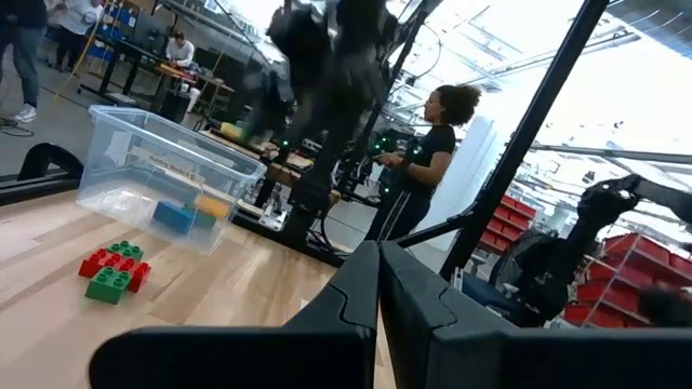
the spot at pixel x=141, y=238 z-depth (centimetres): 51.9
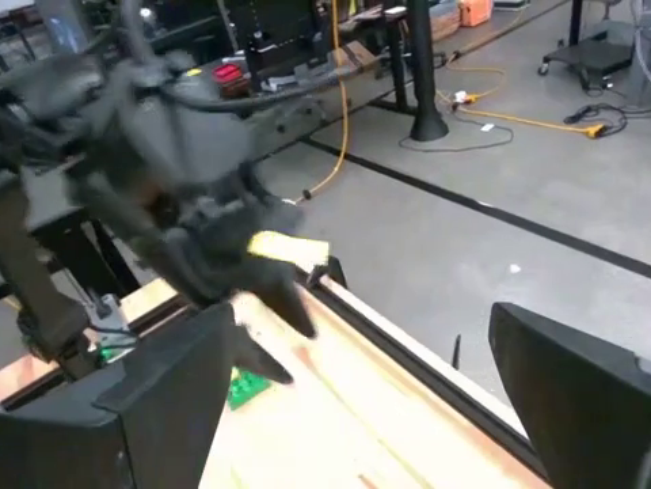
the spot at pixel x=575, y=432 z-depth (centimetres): 7.6
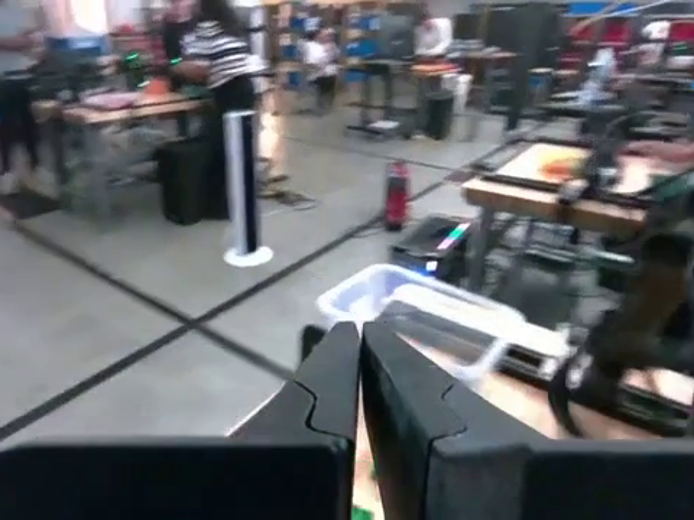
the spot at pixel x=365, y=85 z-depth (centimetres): 591.7
